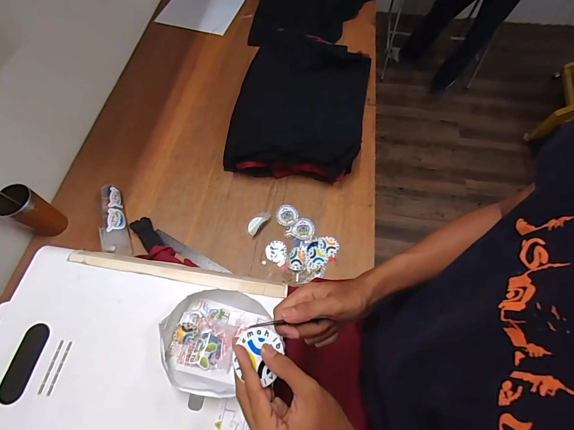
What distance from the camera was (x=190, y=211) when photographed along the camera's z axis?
82.7 cm

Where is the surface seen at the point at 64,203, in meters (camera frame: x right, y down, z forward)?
(-0.633, -0.033, 0.855)

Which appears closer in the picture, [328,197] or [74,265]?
[74,265]

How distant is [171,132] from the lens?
93.5 centimetres

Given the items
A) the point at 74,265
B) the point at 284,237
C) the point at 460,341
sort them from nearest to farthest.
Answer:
the point at 460,341 → the point at 74,265 → the point at 284,237

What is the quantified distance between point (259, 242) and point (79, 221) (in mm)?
507

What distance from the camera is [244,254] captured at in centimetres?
77.4

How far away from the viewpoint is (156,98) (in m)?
1.015

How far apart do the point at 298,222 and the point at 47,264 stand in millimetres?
546

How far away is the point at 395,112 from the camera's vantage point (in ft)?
6.616

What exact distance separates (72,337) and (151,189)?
43.7cm

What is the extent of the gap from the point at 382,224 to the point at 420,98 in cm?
104.1

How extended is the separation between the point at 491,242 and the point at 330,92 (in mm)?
821

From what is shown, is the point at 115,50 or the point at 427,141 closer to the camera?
the point at 115,50

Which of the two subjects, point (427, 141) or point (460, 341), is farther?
point (427, 141)

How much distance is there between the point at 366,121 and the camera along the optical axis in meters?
1.018

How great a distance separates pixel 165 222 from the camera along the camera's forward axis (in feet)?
2.657

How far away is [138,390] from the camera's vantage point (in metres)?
0.492

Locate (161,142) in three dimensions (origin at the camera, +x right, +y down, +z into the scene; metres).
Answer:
(-0.386, -0.225, 0.925)

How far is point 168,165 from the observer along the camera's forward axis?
89.3 cm

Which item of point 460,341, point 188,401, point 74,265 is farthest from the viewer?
point 74,265

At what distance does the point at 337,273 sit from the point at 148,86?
34.98 inches

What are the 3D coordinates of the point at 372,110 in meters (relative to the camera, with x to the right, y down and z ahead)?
(0.286, -0.350, 1.004)
